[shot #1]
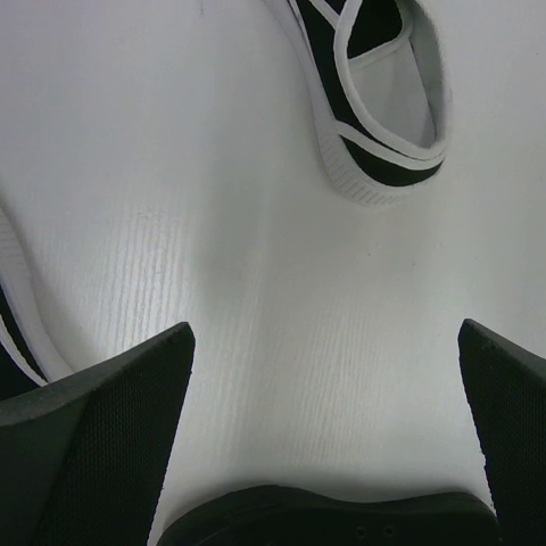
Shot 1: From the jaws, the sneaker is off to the right as seen in the photo.
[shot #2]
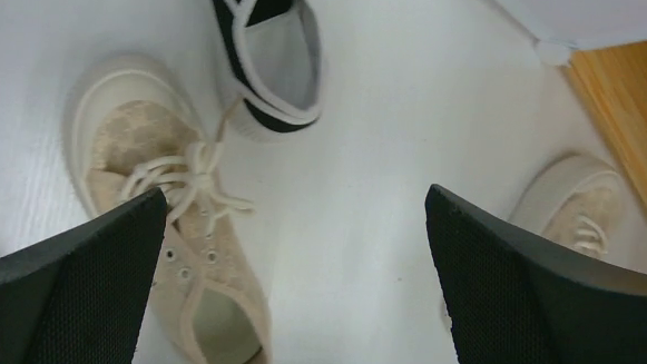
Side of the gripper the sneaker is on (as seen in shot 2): right
